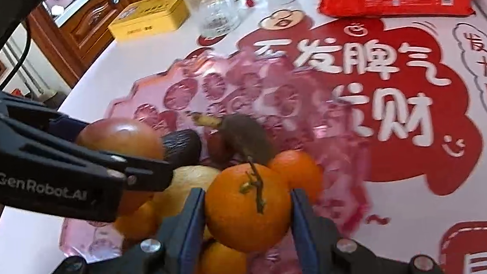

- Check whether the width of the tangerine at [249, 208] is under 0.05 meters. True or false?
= true
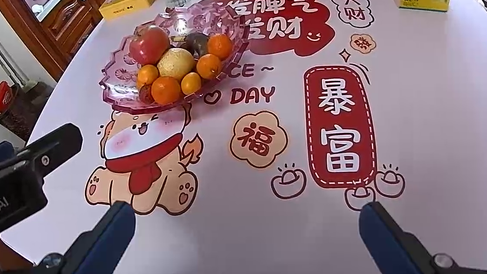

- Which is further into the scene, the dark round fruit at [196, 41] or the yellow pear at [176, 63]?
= dark round fruit
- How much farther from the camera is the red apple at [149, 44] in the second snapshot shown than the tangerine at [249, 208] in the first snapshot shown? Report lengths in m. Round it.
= 0.28
